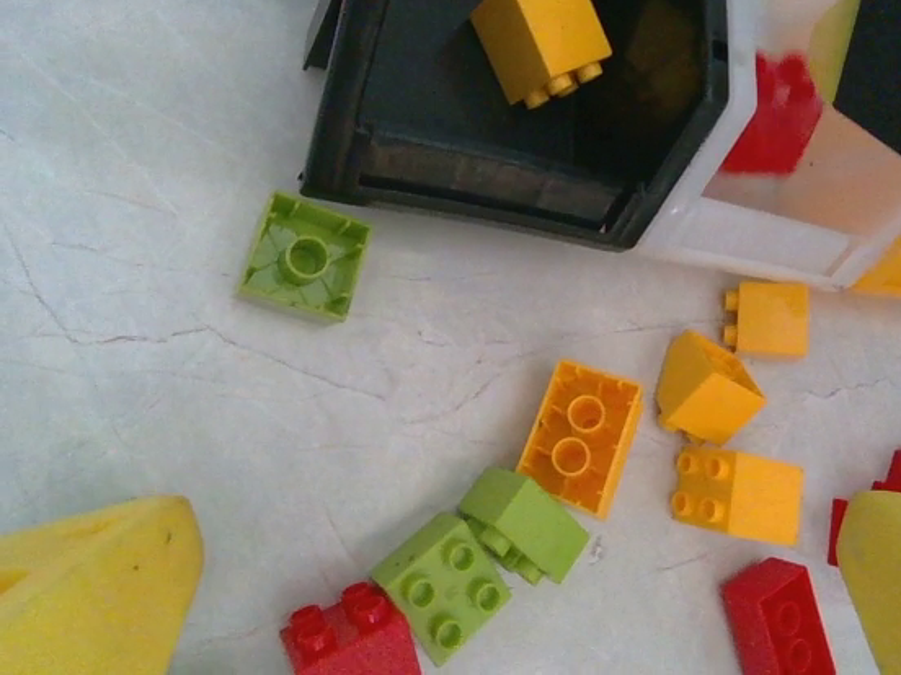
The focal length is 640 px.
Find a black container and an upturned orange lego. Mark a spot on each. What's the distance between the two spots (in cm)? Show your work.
Black container: pixel (490, 193), depth ≈ 20.8 cm
Upturned orange lego: pixel (580, 436), depth ≈ 22.6 cm
Gap across the image ≈ 8.9 cm
Depth gap = 22.6 - 20.8 = 1.8 cm
Straight-line distance = √(gap across the image² + depth gap²) = √(8.9² + 1.8²) = 9.1 cm
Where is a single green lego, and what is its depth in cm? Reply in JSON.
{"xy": [304, 256], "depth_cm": 19.6}
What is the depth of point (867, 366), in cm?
34.0
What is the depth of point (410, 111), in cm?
23.5
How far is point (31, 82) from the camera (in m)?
0.183
